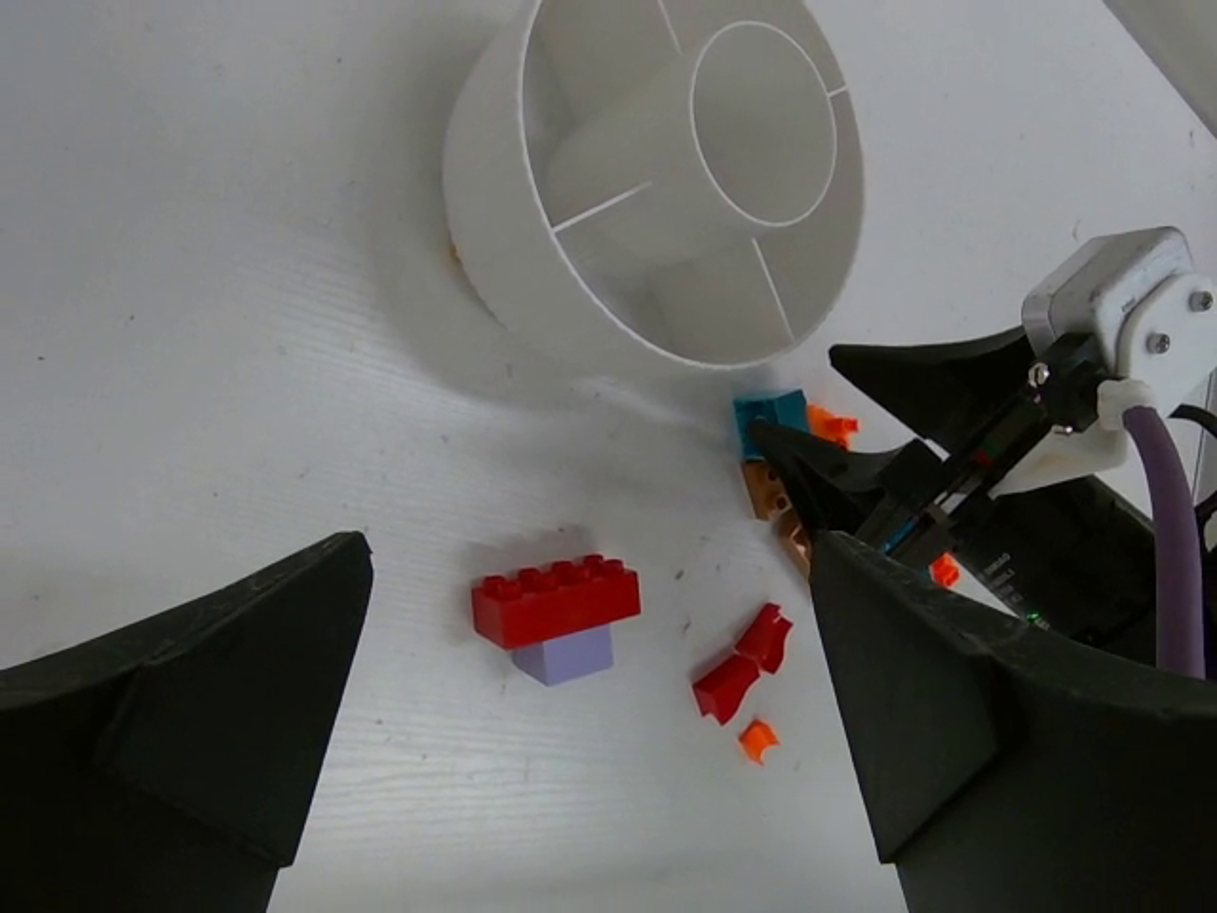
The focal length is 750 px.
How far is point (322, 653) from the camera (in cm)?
12.8
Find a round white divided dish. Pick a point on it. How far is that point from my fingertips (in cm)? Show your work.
Where the fingertips would meet: at (584, 548), depth ≈ 14.9 cm
Round white divided dish: at (653, 160), depth ≈ 23.1 cm
Forward = object depth − fingertip depth = 23.1 − 14.9 = 8.2 cm
Right of the fingertips ≈ 1.8 cm
Down from the fingertips ≈ -11.2 cm
Total distance = √(forward² + right² + down²) = √(8.2² + 1.8² + (-11.2)²) = 14.0 cm
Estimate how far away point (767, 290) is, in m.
0.268
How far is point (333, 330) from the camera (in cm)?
27.7
